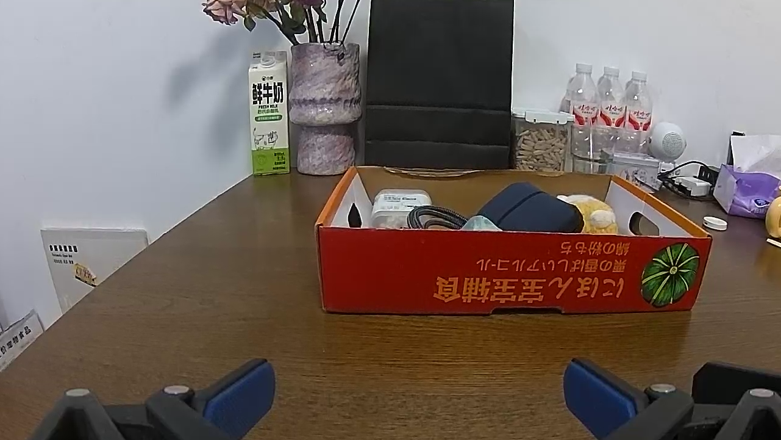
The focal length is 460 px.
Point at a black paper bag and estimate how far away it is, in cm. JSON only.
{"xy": [440, 82], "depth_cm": 74.4}
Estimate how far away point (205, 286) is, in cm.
38.8
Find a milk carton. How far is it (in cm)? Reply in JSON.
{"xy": [270, 114], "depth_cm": 78.2}
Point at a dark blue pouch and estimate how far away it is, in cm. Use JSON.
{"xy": [530, 206], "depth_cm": 39.2}
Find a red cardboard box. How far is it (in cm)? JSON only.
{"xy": [516, 277], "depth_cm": 33.6}
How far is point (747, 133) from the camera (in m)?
0.845
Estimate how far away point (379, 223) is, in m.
0.463
